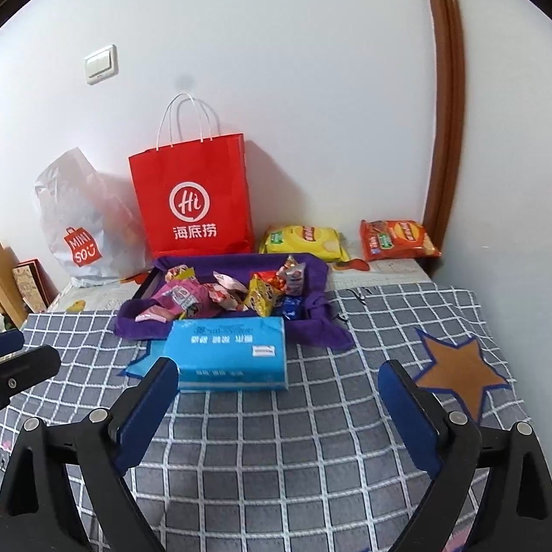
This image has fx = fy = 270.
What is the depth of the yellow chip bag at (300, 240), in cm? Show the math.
Real size ≈ 16.7 cm
Endpoints: (265, 236), (341, 246)
Size in pixels = √((341 - 265)² + (246 - 236)²) = 77 px
Depth = focal length × real size / size in pixels = 270 × 16.7 / 77 = 58.6 cm
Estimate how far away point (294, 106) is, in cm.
46.9
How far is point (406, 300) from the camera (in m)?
0.45
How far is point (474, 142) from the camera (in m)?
0.40
